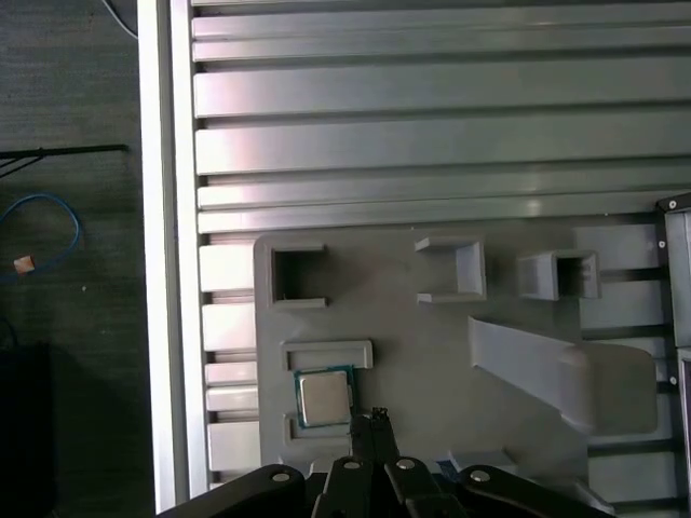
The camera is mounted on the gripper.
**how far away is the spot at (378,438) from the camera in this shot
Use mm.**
Approximately 138 mm.

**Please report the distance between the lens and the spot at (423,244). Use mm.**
It's 258 mm away.

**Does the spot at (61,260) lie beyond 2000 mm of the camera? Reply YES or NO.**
NO

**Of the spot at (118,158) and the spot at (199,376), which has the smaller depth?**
That's the spot at (199,376).

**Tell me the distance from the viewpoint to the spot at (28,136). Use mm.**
The depth is 1148 mm.

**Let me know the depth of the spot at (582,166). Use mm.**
It's about 299 mm away.

